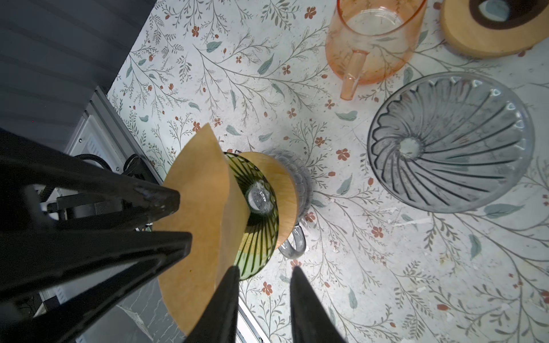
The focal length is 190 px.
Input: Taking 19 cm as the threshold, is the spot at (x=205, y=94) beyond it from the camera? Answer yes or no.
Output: Yes.
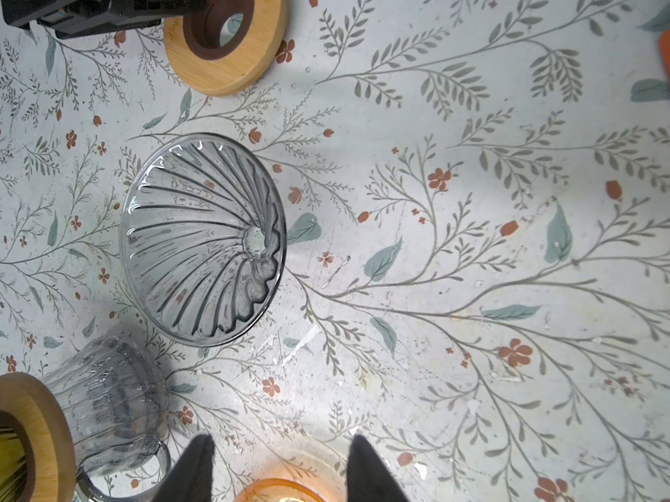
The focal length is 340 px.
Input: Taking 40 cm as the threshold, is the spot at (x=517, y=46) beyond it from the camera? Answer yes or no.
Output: No.
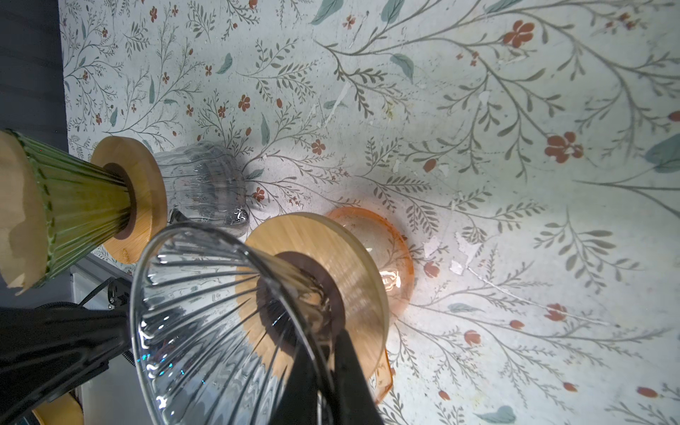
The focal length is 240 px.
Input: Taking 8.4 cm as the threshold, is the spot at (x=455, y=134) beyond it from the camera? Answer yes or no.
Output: Yes.
